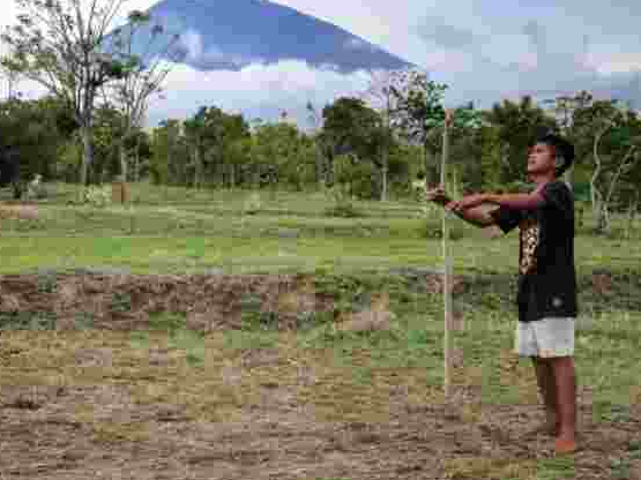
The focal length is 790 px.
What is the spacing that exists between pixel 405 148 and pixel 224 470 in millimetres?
43128

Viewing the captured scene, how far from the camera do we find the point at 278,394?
8.08 meters

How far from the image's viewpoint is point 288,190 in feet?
183

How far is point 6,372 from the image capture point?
8599 millimetres

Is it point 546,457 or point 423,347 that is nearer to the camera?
point 546,457

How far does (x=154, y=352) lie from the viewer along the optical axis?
32.5ft

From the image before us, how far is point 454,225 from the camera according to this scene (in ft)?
82.0

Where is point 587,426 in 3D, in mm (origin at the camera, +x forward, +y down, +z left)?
(7078, 1572, -2233)

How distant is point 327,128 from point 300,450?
43593mm

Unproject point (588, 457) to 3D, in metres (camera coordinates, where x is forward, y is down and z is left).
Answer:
(6.19, 1.60, -1.96)

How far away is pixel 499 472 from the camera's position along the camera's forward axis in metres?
5.78

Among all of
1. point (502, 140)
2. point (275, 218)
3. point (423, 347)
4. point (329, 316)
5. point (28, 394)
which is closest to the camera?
point (28, 394)

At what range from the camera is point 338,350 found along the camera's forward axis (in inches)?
408

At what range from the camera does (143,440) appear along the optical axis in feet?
21.2

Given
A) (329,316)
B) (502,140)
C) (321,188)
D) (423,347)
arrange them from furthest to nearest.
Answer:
1. (321,188)
2. (502,140)
3. (329,316)
4. (423,347)

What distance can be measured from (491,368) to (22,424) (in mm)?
5275

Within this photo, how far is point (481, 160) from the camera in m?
38.6

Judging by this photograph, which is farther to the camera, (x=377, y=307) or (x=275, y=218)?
(x=275, y=218)

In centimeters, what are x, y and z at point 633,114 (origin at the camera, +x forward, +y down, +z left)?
(2728, -417, -1023)

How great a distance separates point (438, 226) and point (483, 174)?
16.9 m

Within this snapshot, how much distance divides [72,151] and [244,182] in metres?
12.8

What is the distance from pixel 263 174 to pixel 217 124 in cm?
471

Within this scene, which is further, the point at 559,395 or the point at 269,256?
the point at 269,256
